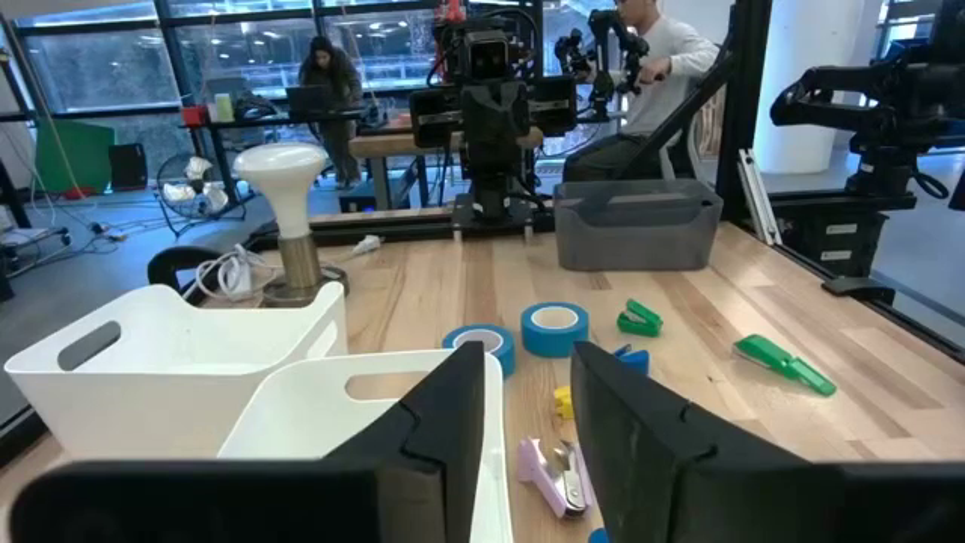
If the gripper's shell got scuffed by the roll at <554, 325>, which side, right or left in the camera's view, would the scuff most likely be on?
right
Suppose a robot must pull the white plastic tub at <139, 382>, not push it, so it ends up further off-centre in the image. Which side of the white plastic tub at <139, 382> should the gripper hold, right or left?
left
